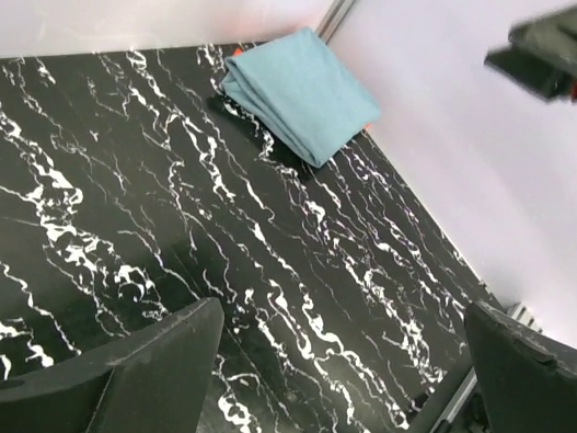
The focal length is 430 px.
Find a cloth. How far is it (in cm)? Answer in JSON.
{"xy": [289, 80], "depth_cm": 74.3}
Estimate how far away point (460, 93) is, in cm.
81.2
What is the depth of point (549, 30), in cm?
33.4
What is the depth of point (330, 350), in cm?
60.2
